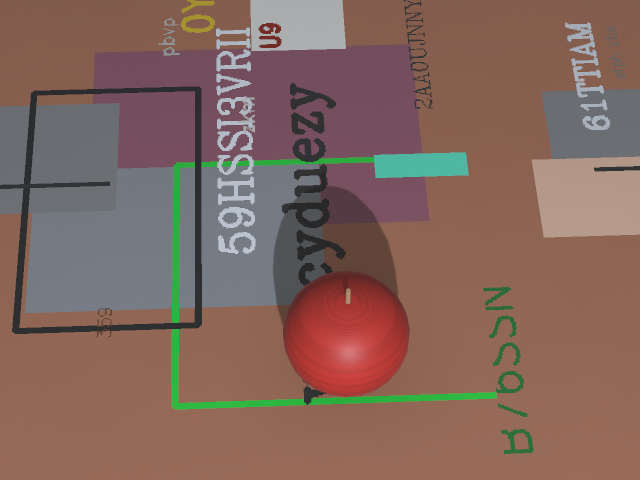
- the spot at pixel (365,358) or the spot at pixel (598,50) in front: spot at pixel (365,358)
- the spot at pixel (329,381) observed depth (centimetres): 76.0
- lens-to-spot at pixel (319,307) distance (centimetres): 75.8
